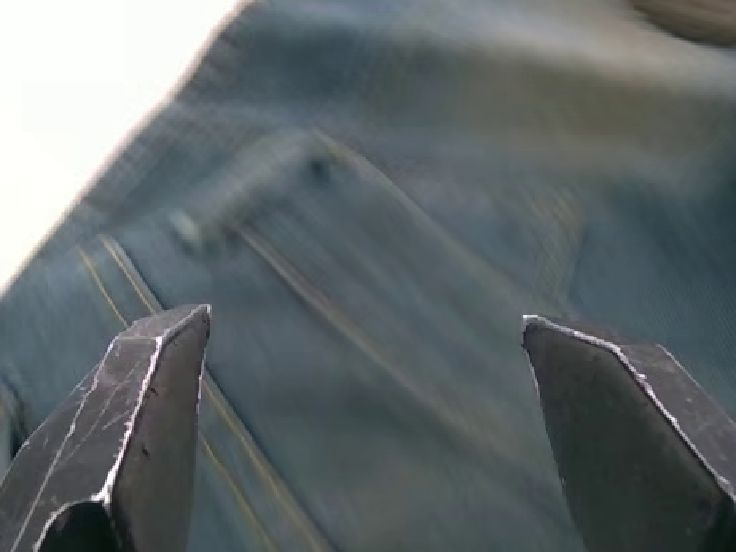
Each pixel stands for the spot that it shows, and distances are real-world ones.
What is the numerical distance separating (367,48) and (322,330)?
0.118 meters

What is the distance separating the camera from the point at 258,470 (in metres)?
0.157

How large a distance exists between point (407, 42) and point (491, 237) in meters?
0.095

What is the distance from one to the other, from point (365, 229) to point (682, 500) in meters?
0.132

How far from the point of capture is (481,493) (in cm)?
14.6

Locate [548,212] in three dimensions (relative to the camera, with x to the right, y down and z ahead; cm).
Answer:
(5.0, -1.8, 17.7)

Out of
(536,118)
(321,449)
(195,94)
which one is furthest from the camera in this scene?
(195,94)

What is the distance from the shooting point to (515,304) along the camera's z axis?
16.7 cm

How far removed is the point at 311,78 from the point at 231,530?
0.159 metres

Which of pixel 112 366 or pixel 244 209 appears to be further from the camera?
pixel 244 209

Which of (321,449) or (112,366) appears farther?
(321,449)

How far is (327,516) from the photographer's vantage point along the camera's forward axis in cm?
14.9

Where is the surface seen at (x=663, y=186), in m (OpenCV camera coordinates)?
(0.079, -0.024, 0.172)

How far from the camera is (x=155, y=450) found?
0.230ft

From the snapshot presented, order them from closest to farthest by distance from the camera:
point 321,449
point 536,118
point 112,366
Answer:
point 112,366 → point 321,449 → point 536,118

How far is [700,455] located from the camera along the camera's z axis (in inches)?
2.57

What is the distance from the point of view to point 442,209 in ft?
0.612

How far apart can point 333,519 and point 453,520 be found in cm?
2.8

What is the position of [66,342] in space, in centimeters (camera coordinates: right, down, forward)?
(-9.1, 2.0, 18.4)

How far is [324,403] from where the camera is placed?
164mm

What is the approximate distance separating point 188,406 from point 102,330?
0.368ft

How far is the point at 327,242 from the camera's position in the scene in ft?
0.619
